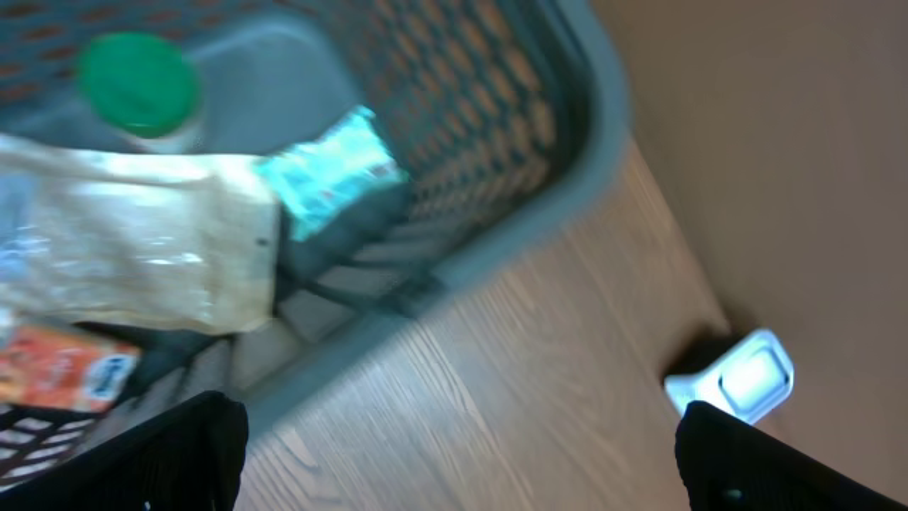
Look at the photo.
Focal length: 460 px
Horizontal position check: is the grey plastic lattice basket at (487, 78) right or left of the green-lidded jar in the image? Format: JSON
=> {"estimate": "right"}
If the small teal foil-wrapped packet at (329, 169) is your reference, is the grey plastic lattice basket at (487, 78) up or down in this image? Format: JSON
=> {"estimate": "up"}
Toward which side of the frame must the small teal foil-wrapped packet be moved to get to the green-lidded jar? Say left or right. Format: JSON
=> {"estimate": "left"}
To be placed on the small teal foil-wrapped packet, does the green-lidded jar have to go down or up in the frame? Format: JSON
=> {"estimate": "down"}
